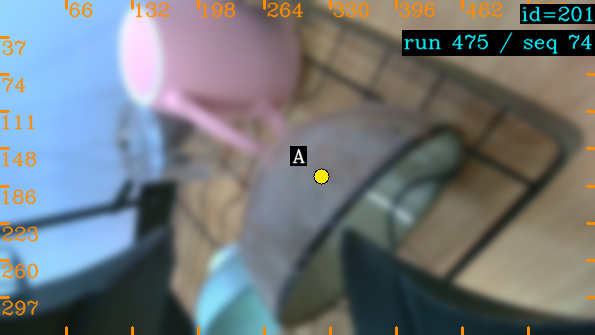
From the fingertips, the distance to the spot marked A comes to 4 cm.
